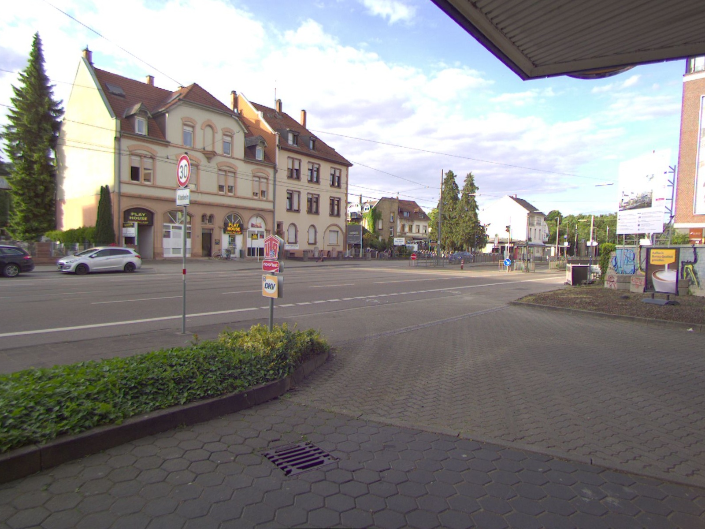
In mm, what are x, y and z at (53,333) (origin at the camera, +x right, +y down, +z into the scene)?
(-5718, 1274, 7960)

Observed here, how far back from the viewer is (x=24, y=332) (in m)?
7.94

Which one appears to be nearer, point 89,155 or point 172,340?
point 172,340

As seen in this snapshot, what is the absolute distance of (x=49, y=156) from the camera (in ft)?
123

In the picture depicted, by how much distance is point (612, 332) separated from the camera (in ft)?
28.6

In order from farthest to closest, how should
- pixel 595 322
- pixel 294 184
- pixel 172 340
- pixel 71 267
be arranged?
pixel 294 184 > pixel 71 267 > pixel 595 322 > pixel 172 340

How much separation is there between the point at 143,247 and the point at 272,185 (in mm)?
14190

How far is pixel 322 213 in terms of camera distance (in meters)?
50.5

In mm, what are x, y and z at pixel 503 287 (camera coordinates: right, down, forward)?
(6635, 973, 19619)

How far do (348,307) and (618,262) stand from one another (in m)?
13.8

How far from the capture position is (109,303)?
11382 mm

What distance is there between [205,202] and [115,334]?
3229cm

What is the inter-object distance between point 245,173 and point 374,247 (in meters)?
24.8

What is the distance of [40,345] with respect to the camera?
6.68 meters

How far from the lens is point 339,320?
1030 centimetres

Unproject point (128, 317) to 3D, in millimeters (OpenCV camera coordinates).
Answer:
(-5306, 1191, 9937)

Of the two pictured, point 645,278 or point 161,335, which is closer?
point 161,335

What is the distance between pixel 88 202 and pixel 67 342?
1273 inches

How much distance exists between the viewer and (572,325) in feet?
32.2

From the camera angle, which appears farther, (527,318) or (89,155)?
(89,155)

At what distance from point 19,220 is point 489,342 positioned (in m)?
43.9

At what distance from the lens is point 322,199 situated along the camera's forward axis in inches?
1989

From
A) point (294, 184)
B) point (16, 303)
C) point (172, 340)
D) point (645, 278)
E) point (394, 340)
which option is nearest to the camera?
point (172, 340)
